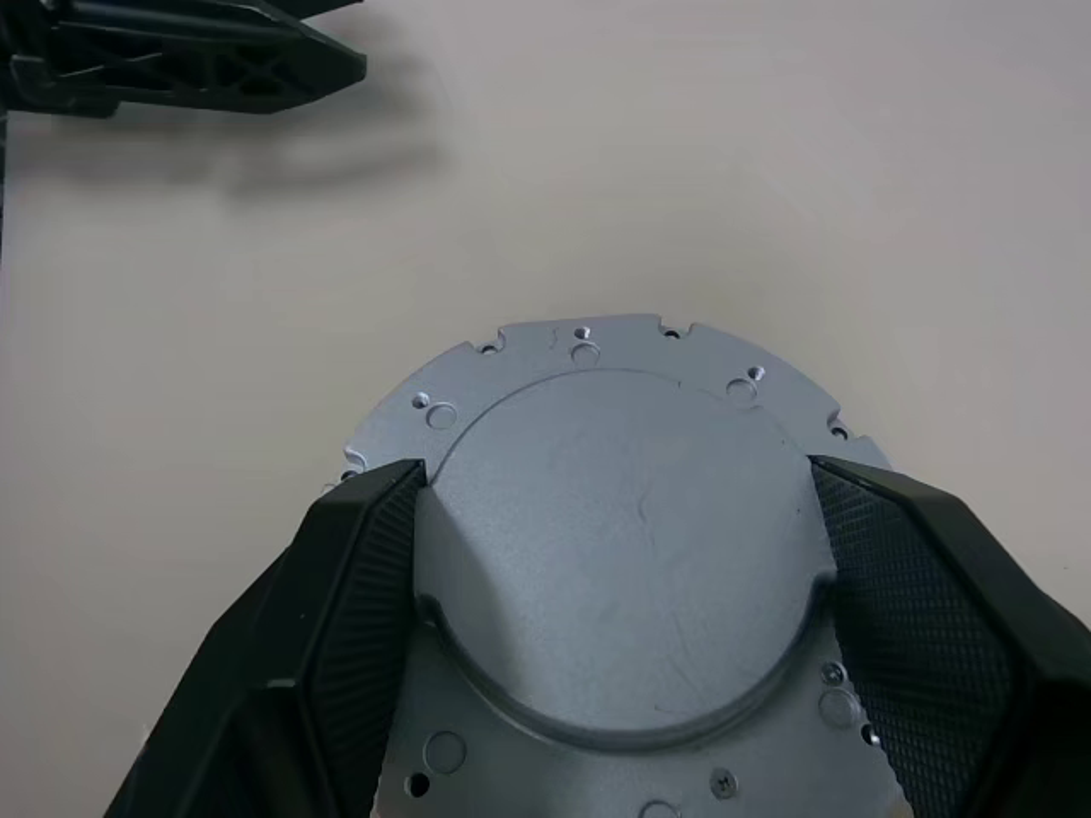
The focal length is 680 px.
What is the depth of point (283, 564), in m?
0.067
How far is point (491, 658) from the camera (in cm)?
8.3
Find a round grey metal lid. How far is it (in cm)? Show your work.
Pixel: (623, 549)
Edge pixels: (382, 403), (805, 621)
Apparent size = √((805 − 382)² + (621 − 403)²) = 476 px
Real size ≈ 6.8 cm
Depth = focal length × real size ÷ apparent size = 680 × 6.8 ÷ 476 = 9.7 cm
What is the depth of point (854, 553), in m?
0.082
